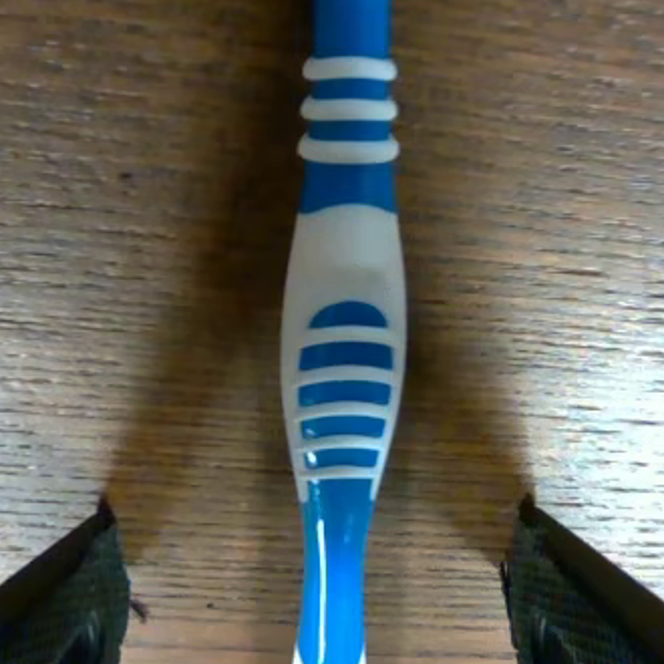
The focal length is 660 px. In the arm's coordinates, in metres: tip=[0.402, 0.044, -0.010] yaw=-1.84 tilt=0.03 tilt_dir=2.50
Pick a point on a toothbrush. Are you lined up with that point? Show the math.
Toothbrush: pixel (345, 288)
Spot straight below the gripper: (314, 544)
Gap right in the picture ≈ 0.002 m
Gap up in the picture ≈ 0.047 m
Picture right, in the arm's axes = (cos(yaw), sin(yaw)) = (cos(-1.84), sin(-1.84)) = (-0.266, -0.964)
Picture up, in the arm's axes = (-sin(yaw), cos(yaw)) = (0.964, -0.266)
Move = gap right · picture right + gap up · picture up = 0.002 · (-0.266, -0.964) + 0.047 · (0.964, -0.266) = (0.045, -0.014) m
Target = tip + move = (0.402, 0.044) + (0.045, -0.014) = (0.447, 0.030) m
Distance to move = √(0.045² + (-0.014)²) = 0.047 m
Lined up (within 0.02 m)? 0.047 ≥ 0.02, so no
